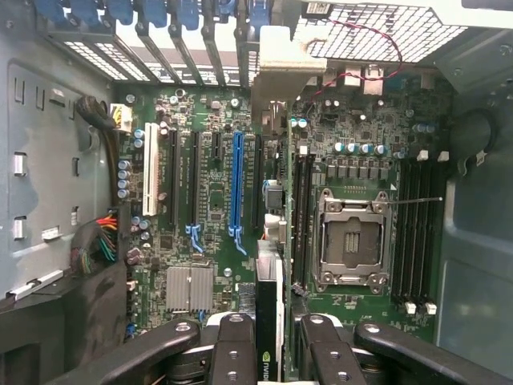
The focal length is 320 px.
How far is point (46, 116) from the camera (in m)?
0.207
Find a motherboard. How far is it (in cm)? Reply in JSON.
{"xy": [200, 174], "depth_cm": 30.5}
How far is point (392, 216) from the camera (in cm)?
31.1
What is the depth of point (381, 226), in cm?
30.9
